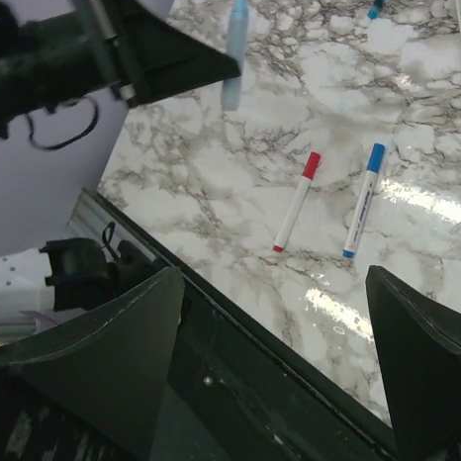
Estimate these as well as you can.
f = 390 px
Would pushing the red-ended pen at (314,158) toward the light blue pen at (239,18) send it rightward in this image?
No

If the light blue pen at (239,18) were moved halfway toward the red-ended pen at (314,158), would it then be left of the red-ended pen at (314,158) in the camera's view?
Yes

